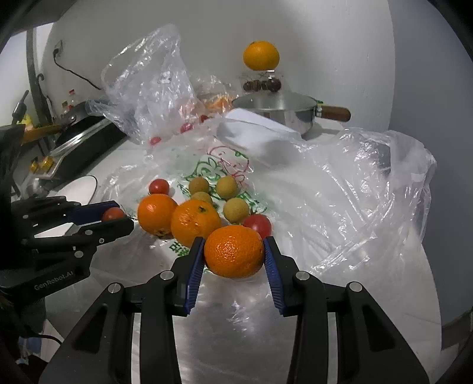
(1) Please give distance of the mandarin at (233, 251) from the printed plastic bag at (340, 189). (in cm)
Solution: 9.2cm
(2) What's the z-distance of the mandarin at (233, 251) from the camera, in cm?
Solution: 10.0cm
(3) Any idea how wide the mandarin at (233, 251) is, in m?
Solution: 0.036m
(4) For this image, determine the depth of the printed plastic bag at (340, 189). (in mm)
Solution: 123mm
